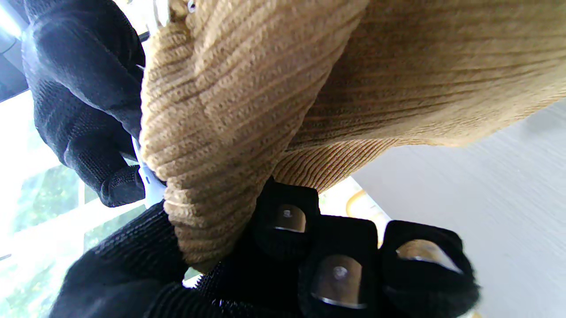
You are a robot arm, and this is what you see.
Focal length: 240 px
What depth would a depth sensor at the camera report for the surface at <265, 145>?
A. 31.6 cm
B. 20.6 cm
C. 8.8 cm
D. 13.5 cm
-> C
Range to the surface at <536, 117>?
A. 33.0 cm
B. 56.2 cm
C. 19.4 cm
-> C
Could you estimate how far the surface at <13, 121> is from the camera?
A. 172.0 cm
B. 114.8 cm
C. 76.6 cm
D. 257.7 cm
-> C
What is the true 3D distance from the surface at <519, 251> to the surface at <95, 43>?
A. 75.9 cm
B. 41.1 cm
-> B
